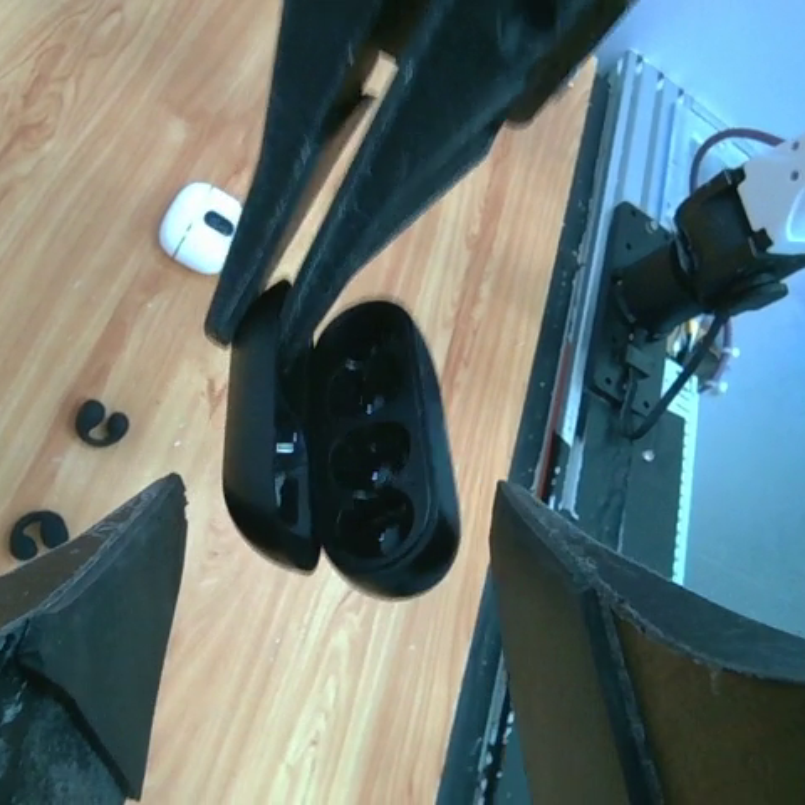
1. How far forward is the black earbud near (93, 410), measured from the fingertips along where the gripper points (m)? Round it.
0.15 m.
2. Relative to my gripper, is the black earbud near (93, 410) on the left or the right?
Left.
